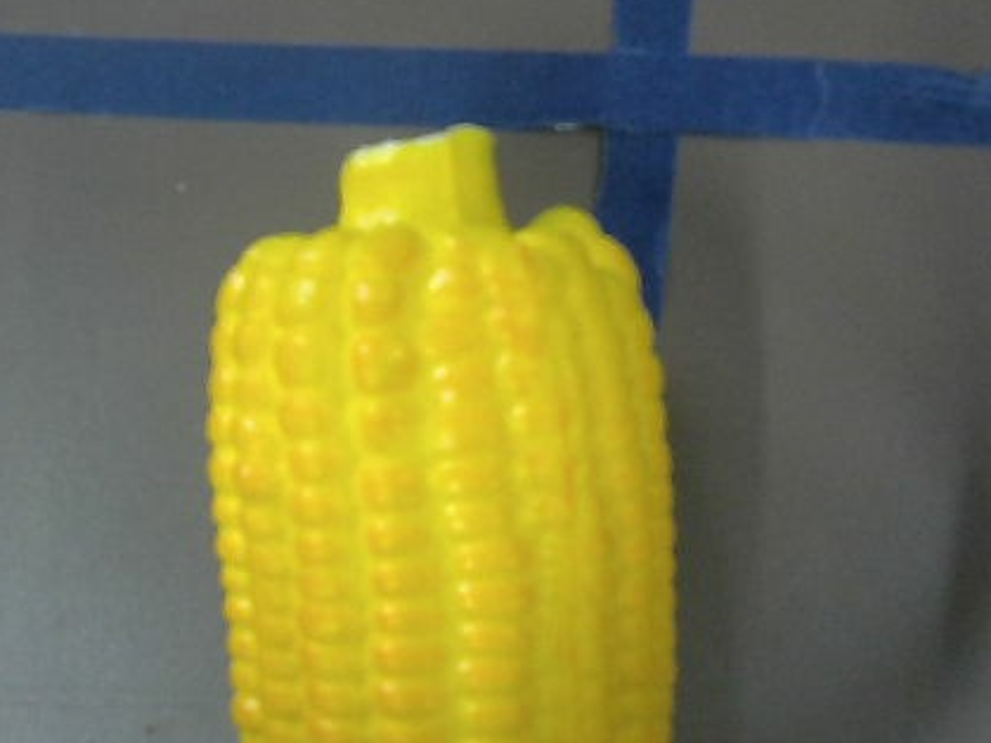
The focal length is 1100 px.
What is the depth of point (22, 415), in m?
0.156
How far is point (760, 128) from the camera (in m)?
0.142
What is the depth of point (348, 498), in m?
0.110
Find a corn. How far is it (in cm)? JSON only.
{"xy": [445, 507], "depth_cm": 10.8}
